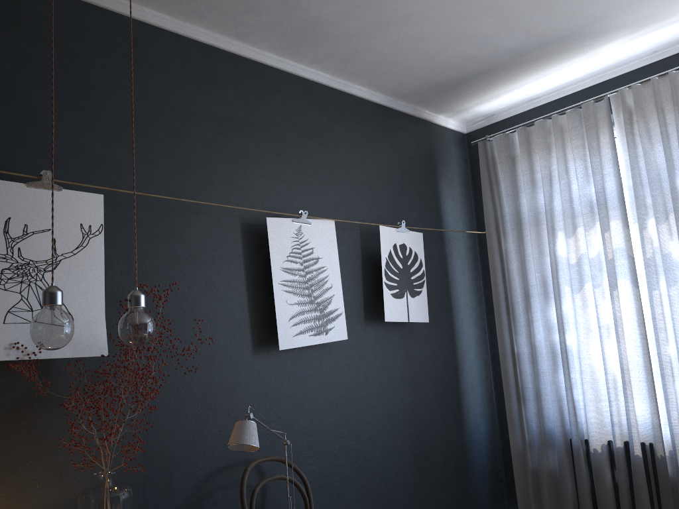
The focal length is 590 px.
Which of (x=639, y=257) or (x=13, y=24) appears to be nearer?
(x=13, y=24)

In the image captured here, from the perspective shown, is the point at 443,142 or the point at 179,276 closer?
the point at 179,276

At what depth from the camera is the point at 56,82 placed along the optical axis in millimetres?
2404

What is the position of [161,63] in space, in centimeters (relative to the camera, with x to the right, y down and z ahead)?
(-83, -94, 276)

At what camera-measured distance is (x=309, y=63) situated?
3.33 metres

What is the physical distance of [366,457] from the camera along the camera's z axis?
325cm

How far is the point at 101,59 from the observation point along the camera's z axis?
2554mm

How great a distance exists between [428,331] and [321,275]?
1.03m

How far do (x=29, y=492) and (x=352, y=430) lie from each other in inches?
63.8

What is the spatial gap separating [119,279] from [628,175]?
2.84m

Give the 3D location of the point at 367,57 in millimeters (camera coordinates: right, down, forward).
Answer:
(159, -1166, 3317)

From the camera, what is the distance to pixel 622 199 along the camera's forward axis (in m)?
3.41

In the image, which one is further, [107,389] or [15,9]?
[15,9]

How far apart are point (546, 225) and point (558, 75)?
95cm

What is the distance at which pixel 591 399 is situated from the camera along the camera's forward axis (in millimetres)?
3501

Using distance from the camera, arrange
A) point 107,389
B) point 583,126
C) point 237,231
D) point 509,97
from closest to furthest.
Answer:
1. point 107,389
2. point 237,231
3. point 583,126
4. point 509,97

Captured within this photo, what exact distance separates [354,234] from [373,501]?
4.93ft

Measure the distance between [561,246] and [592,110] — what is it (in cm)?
85

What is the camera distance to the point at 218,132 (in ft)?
9.57

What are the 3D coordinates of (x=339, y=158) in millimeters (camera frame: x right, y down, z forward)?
(2, -624, 3486)

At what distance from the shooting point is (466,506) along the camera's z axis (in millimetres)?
3774

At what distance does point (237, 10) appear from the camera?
279cm

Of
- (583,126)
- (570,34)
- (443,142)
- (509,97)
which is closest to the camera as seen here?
(570,34)
